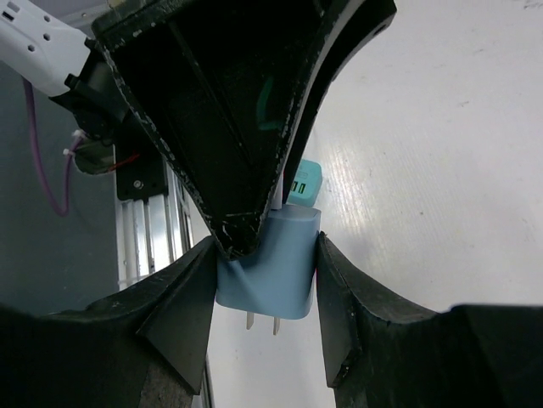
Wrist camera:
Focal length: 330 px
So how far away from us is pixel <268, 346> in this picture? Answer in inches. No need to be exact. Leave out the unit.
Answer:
15
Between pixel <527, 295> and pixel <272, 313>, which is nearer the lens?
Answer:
pixel <272, 313>
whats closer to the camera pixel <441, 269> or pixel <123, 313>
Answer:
pixel <123, 313>
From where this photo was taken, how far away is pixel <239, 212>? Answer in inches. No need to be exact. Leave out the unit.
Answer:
5
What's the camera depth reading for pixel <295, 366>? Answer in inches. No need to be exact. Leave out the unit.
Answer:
14
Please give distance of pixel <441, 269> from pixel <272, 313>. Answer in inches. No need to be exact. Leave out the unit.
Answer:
12
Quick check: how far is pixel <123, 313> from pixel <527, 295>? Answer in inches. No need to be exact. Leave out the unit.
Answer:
16
